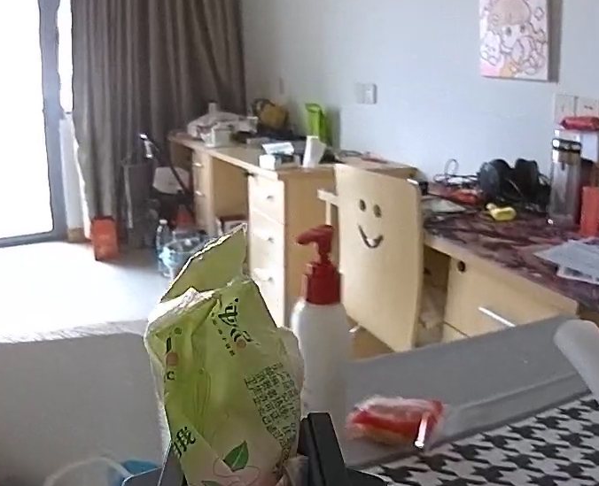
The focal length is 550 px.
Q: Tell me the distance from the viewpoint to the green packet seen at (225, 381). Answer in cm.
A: 10.0 cm
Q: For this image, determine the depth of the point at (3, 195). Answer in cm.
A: 342.0 cm
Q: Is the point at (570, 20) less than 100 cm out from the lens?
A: No
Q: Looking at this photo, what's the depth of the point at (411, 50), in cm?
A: 202.9 cm
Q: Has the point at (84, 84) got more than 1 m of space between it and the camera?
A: Yes
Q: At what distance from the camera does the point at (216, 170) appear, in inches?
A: 105.6 in
